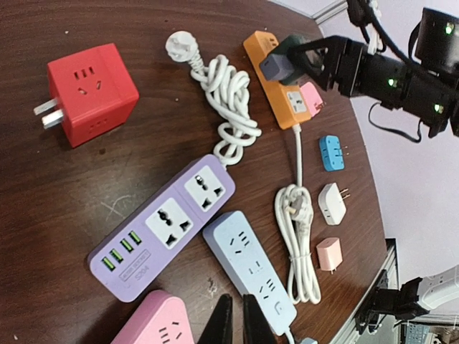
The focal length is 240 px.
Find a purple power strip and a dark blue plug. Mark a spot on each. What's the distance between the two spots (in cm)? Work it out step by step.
Purple power strip: at (130, 258), depth ≈ 17.5 cm
Dark blue plug: at (330, 147), depth ≈ 41.8 cm
Difference across the image ≈ 28.7 cm
Depth difference = 41.8 - 17.5 = 24.3 cm
Total distance = √(difference across the image² + depth difference²) = √(28.7² + 24.3²) = 37.6 cm
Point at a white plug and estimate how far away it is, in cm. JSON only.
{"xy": [332, 204], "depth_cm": 38.8}
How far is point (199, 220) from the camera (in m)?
0.220
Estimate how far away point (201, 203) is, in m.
0.224
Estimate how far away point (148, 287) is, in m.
0.207
